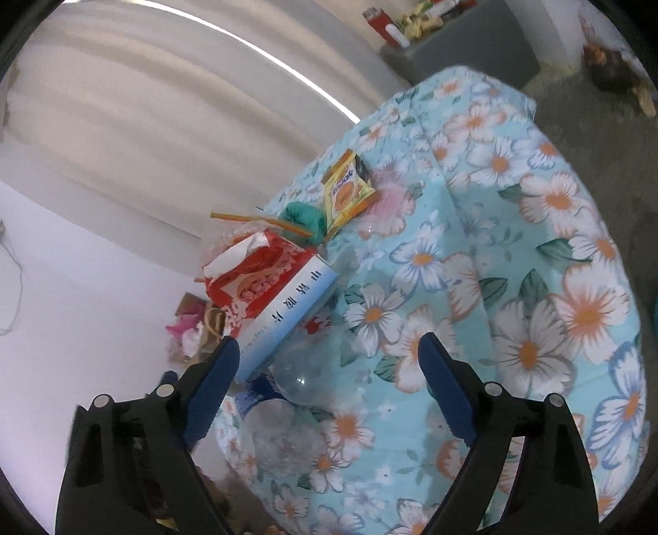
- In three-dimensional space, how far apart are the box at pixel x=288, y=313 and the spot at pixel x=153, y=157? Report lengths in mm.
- 1359 mm or so.
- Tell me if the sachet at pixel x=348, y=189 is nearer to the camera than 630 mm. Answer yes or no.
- yes
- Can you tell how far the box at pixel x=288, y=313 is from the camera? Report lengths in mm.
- I'd estimate 218 mm.
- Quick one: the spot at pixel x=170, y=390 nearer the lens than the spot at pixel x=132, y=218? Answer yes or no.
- yes
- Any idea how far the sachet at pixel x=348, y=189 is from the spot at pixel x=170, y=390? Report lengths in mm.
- Just about 284 mm.
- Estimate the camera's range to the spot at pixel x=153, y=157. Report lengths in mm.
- Roughly 1018 mm from the viewpoint.
